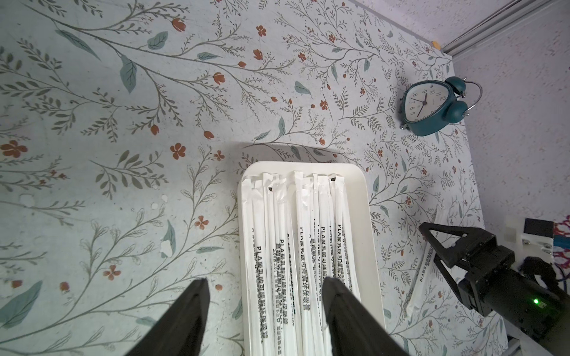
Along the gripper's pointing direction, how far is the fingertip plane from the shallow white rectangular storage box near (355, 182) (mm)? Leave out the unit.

192

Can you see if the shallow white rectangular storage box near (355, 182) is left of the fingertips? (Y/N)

N

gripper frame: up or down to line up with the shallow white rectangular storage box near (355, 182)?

down

